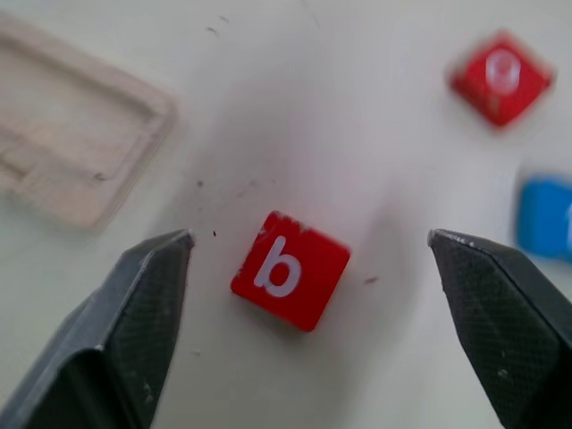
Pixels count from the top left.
How far away from the viewer does pixel column 297, row 123 sit in metres? Roughly is fine.
Roughly 0.14m.
Which lies at the greater depth: pixel column 124, row 412 or pixel column 220, row 37?
Pixel column 220, row 37.
How far away does pixel column 376, row 350 sit from the point where this was shot in metres? Roughly is fine.
Roughly 0.12m.
Let me know the depth of pixel column 475, row 339. Use metres. Roughly is fine.
Roughly 0.08m.
What's the distance from my viewpoint to pixel column 492, row 291 in metres? Roughly is fine.
Roughly 0.07m.
Find the distance between pixel column 123, row 228 and the camera. Use metres. Roughly is fine.
Roughly 0.13m.
